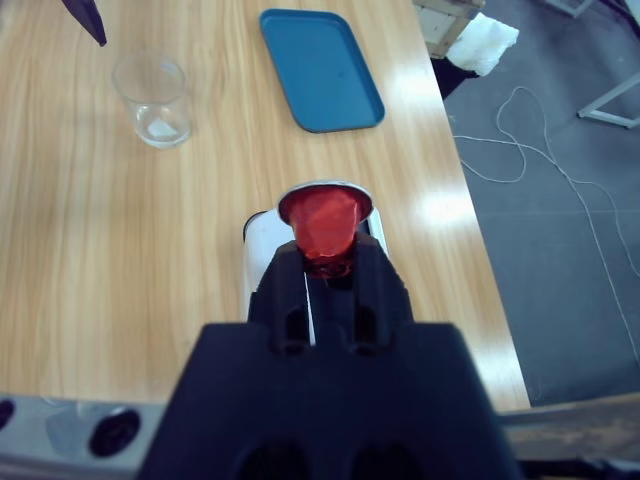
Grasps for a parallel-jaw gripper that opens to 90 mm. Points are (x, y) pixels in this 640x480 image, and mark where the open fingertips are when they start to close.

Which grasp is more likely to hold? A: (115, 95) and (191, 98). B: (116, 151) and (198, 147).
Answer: A

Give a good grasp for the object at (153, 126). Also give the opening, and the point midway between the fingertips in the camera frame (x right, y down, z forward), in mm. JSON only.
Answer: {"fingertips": [[115, 102], [192, 104]], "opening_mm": 90, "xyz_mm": [-225, -196, 384]}

